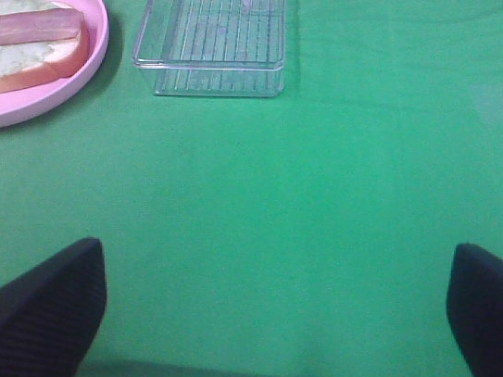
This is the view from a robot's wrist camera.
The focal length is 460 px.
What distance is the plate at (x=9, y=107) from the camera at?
41.6 cm

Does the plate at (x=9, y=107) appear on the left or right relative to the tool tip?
left

